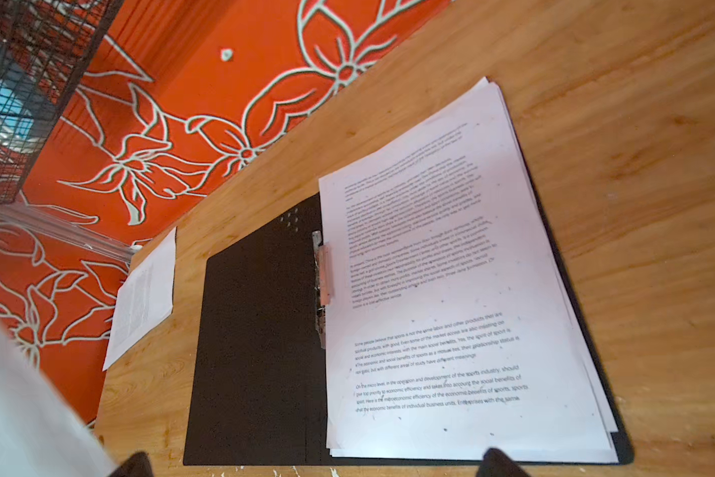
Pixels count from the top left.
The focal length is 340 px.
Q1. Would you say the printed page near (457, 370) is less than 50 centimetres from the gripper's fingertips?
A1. yes

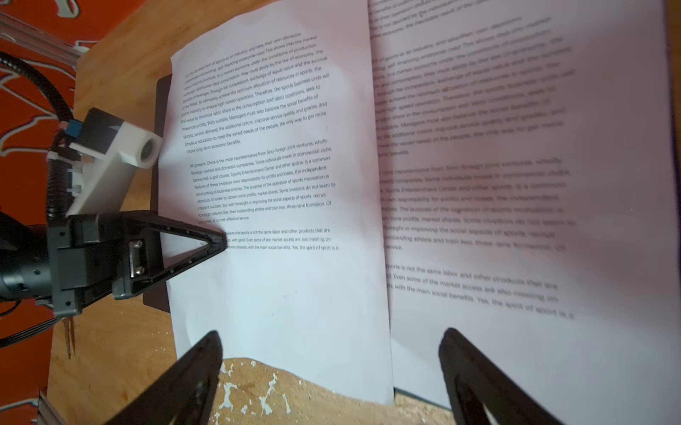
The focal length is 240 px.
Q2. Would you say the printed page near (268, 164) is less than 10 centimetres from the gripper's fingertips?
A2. no

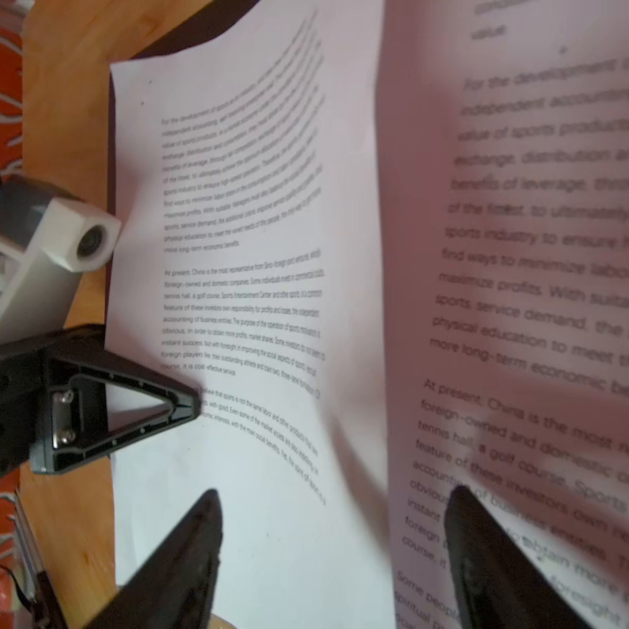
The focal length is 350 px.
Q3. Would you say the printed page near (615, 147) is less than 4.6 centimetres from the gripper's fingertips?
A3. no

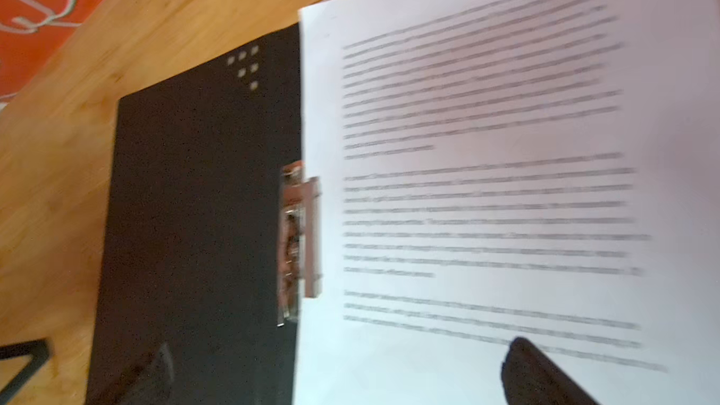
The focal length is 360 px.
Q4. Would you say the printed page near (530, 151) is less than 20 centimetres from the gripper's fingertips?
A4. yes

